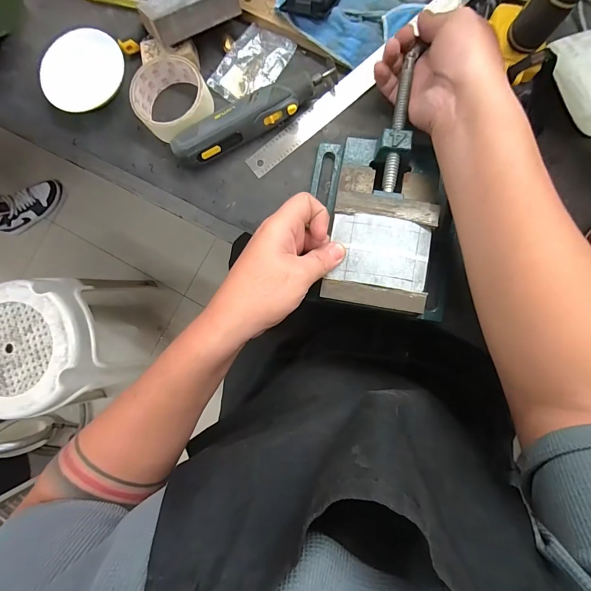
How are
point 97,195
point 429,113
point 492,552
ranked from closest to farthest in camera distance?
point 492,552
point 429,113
point 97,195

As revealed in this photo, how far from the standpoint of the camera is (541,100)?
340 mm

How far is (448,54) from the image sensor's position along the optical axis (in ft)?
0.898

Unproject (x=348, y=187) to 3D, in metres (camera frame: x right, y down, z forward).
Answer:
(0.057, -0.116, 0.344)

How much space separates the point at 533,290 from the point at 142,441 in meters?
0.350

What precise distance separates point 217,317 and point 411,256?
193 millimetres

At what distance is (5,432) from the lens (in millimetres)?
1027

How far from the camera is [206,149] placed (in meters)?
0.365

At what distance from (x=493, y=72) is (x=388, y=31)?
179 millimetres

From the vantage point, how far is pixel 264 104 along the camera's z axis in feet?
1.157

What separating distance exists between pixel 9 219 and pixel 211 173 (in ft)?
4.004

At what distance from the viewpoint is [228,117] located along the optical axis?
0.357m

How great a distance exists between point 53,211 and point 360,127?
1.351 m

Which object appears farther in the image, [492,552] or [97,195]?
[97,195]

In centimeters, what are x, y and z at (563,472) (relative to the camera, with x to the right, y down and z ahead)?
(17.3, 11.5, 20.8)

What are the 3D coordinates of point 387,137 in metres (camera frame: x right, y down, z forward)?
(0.092, -0.158, 0.322)

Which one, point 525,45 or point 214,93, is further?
point 214,93

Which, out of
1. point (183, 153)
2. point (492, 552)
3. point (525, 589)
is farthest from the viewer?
point (183, 153)

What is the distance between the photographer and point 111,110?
40.2 centimetres

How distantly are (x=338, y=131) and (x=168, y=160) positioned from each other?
21.3cm

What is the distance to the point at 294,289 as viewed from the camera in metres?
0.270

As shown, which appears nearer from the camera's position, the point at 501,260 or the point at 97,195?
the point at 501,260

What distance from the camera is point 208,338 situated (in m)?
0.265
